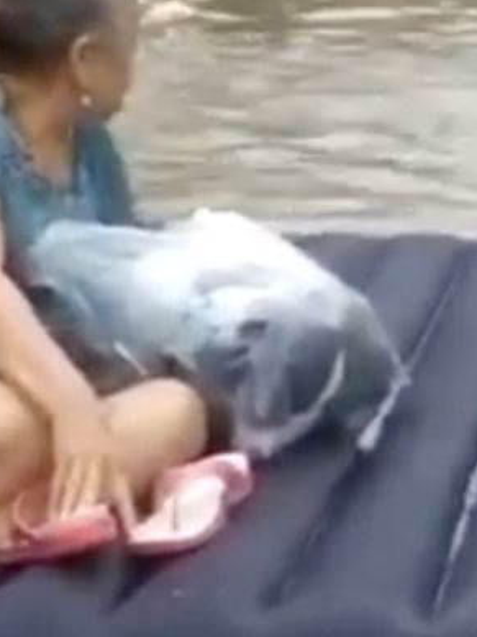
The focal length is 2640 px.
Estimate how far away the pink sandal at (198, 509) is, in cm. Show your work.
Opposite edges: (126, 533), (251, 492)
Actual size ≈ 13.3 cm
Size in pixels = √((251 − 126)² + (533 − 492)²) = 132 px
Distance from the camera = focal length × actual size / size in pixels = 2640 × 13.3 / 132 = 266.0 cm
